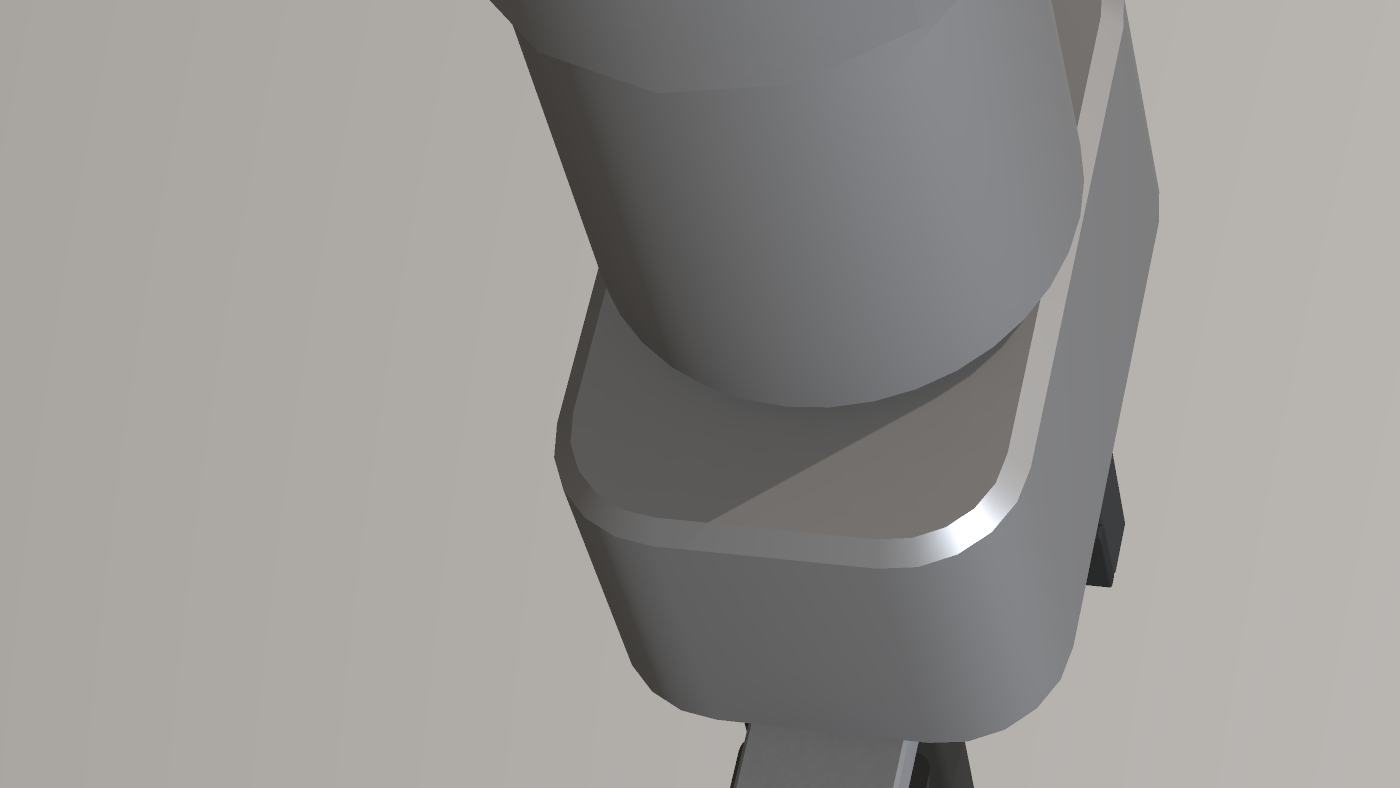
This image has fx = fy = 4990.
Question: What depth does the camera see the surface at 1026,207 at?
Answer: approx. 55.1 cm

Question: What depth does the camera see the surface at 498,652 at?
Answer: approx. 173.9 cm

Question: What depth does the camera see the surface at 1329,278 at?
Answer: approx. 175.5 cm

